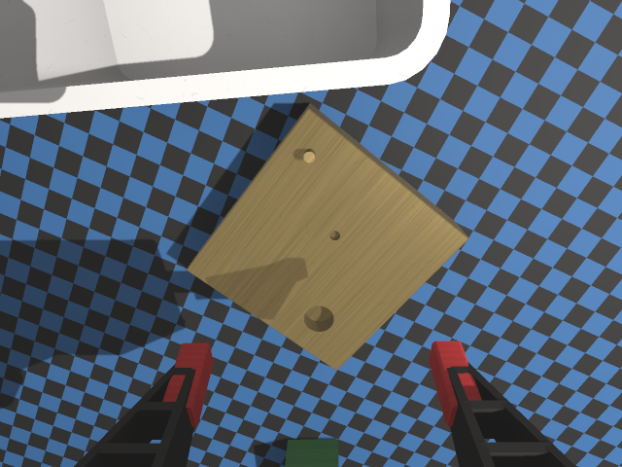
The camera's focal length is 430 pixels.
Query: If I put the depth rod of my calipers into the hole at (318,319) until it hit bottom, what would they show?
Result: Approximately 0.9 centimeters
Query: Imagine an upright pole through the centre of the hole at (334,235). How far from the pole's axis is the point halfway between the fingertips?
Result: Approximately 1.3 centimeters
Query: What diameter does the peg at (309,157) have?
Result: Approximately 0.5 centimeters
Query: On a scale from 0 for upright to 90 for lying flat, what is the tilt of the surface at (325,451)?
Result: Approximately 0 degrees
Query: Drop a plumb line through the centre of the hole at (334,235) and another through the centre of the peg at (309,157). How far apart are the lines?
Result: Approximately 4.0 centimeters
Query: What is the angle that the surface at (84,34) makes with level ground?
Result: Approximately 90 degrees
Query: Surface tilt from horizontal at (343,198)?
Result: Approximately 0 degrees
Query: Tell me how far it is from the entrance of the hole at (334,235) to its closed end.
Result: Approximately 0.3 centimeters
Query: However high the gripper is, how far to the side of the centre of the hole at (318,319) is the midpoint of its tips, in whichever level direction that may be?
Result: Approximately 3.4 centimeters
